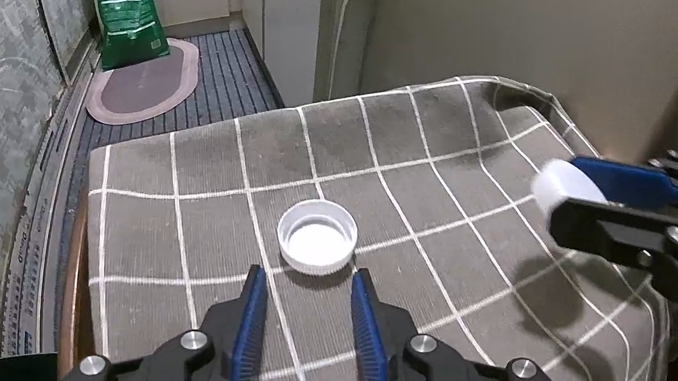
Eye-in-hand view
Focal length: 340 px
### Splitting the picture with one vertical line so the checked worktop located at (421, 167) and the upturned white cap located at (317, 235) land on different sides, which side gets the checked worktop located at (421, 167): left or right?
Right

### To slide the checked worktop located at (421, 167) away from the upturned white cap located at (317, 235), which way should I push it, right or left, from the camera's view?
Right

